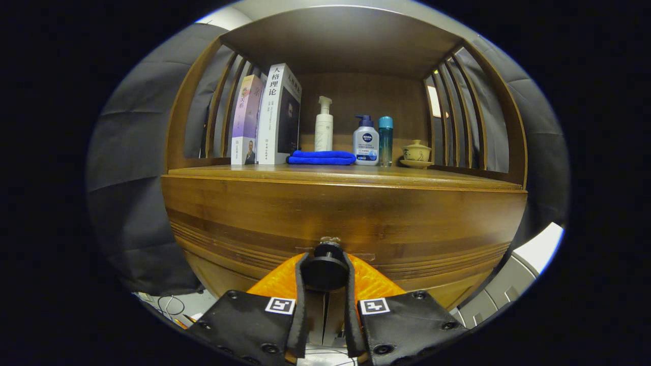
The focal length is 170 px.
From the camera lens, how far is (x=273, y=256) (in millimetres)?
157

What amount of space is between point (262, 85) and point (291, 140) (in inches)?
7.14

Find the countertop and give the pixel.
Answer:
(345, 175)

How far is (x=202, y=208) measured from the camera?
16.3cm

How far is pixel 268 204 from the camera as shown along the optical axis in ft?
0.482

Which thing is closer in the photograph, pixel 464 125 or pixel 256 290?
pixel 256 290

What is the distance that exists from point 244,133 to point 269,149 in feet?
0.242

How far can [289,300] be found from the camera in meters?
0.067

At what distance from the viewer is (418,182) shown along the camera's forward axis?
127 mm

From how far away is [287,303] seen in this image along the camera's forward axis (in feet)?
0.207

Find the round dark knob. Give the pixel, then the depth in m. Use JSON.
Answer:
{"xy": [326, 272], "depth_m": 0.109}

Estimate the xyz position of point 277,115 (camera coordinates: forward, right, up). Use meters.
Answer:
(0.281, -0.101, 0.164)

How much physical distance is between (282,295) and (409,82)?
66.4 cm

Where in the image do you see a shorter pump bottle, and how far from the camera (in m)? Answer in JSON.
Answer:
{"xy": [366, 142], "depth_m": 0.361}

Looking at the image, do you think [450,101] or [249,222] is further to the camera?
[450,101]

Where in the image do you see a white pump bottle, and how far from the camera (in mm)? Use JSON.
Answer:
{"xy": [324, 127], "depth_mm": 369}

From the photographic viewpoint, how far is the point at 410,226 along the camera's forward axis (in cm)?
13.1

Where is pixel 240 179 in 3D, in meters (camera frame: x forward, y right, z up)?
(0.148, -0.088, 0.011)

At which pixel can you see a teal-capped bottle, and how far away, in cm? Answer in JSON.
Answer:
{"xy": [386, 139], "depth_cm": 36.9}

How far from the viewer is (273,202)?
0.146m

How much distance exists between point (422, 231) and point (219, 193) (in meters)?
0.210

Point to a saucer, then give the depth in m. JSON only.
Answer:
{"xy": [416, 164], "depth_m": 0.371}
